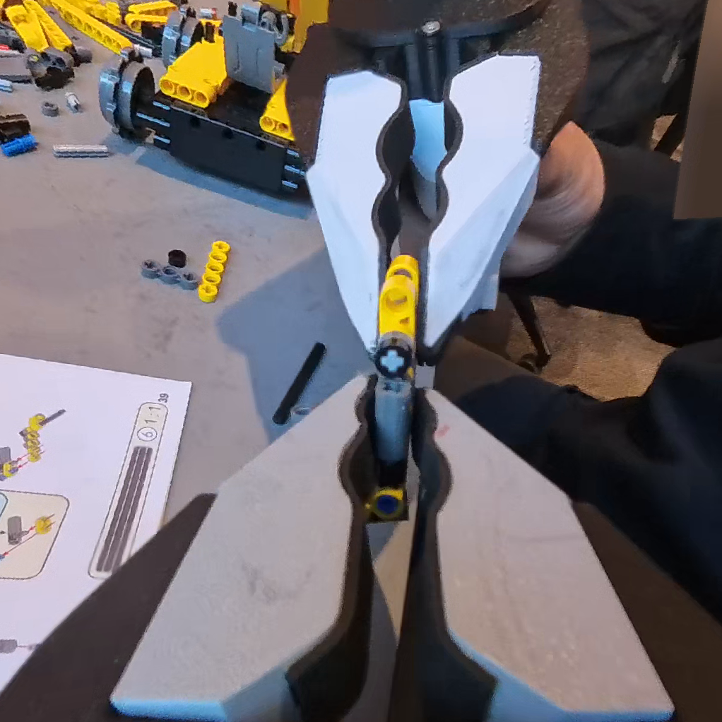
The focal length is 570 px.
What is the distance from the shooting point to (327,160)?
174 mm

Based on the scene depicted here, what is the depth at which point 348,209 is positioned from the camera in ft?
0.525

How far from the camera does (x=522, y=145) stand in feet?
0.517

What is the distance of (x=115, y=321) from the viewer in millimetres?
231

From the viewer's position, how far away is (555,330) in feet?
4.975

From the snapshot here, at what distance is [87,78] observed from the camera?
0.360 meters

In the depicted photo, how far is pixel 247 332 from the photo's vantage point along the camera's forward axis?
0.245 m

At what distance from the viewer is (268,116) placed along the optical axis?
299mm

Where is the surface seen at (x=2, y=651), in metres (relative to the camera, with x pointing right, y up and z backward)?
(-0.085, -0.071, -0.133)

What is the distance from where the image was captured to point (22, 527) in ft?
0.528
